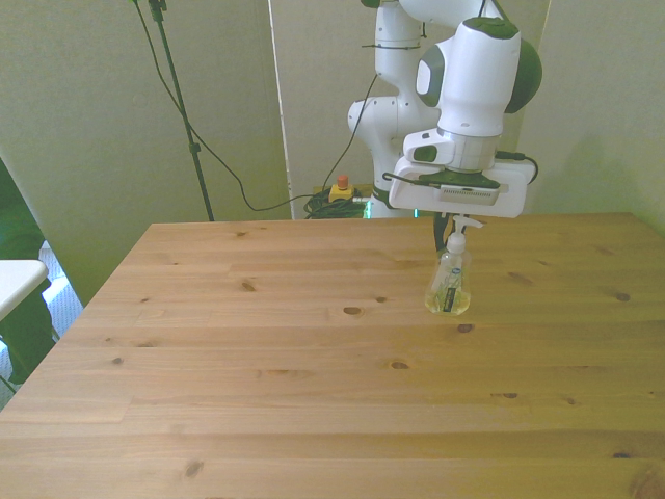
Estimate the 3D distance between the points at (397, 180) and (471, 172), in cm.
10.1
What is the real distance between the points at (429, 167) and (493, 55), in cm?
15.4
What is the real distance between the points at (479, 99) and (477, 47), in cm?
5.8
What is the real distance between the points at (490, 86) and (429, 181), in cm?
14.8
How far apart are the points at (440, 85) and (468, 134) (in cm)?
8.2
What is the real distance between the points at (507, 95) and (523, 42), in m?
0.147
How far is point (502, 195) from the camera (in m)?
0.586
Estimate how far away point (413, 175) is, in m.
0.586
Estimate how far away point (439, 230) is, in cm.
63.5
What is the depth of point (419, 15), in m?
0.705
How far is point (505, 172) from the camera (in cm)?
56.8
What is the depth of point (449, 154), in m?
0.542
